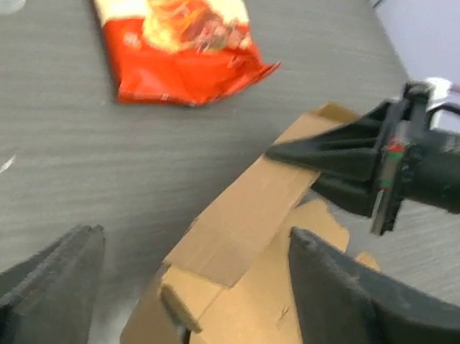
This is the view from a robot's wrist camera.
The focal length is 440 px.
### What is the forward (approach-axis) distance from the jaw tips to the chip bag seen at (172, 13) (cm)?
36.2 cm

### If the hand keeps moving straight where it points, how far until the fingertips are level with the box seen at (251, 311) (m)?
0.073 m

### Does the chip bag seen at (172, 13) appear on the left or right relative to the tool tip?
left

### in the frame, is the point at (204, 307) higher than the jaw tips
no

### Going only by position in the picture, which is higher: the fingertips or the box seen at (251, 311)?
the fingertips

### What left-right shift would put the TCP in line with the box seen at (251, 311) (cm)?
right by 4.4 cm

